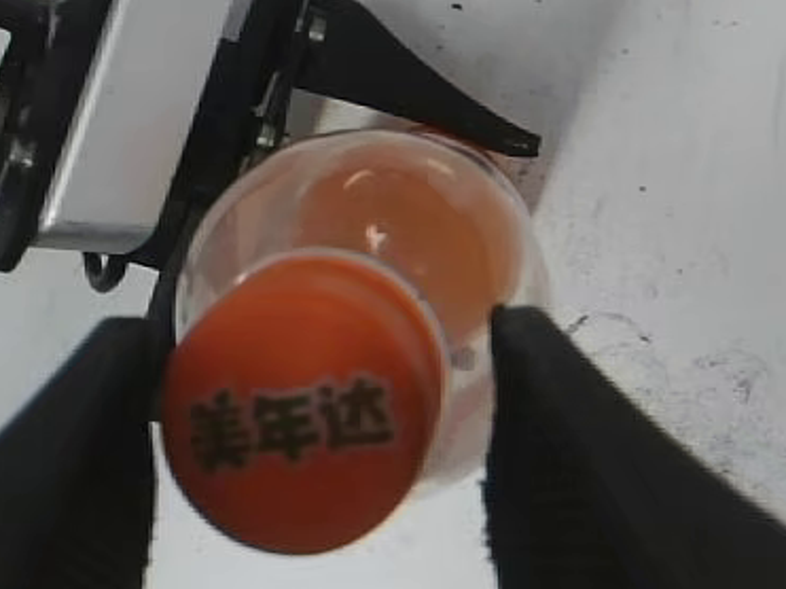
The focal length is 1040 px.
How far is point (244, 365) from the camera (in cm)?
11.2
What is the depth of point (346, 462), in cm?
11.0
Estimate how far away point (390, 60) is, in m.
0.282
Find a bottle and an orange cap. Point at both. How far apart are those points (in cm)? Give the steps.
Bottle: at (348, 272), depth ≈ 11.7 cm
Orange cap: at (306, 386), depth ≈ 11.1 cm
Difference in the image plane ≈ 1.3 cm
Depth difference = 11.7 − 11.1 = 0.6 cm
Distance = √(difference in the image plane² + depth difference²) = √(1.3² + 0.6²) = 1.4 cm
